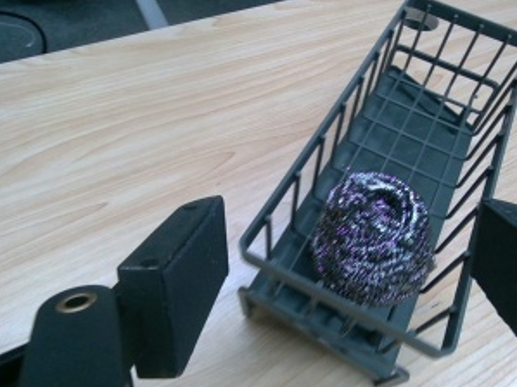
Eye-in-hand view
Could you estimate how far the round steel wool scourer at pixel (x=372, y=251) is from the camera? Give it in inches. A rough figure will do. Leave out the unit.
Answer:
6
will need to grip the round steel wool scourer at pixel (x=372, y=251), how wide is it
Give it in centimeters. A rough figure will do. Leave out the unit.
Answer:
5
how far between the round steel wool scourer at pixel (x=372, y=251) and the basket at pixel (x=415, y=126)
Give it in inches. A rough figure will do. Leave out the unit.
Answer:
6
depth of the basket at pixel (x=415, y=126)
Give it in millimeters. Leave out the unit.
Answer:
286
